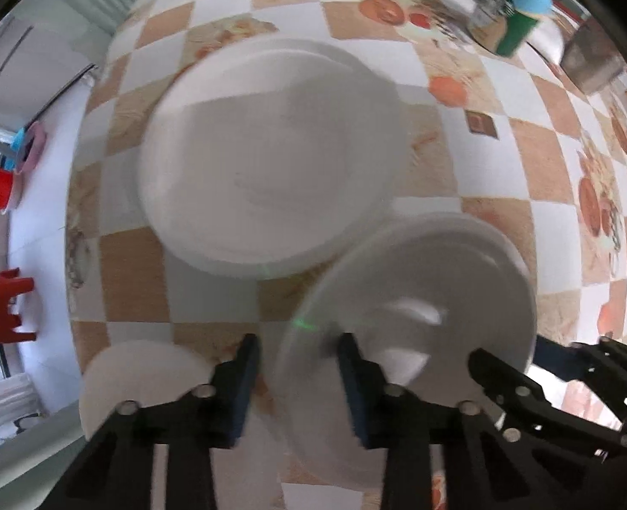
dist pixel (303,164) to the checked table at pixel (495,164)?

11.6 centimeters

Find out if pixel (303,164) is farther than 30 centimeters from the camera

no

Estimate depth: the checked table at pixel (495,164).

12.4 centimeters

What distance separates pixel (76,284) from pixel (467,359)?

27.3 centimeters

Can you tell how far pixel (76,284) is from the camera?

14.2 centimeters

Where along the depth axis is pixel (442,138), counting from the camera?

12.7 centimeters

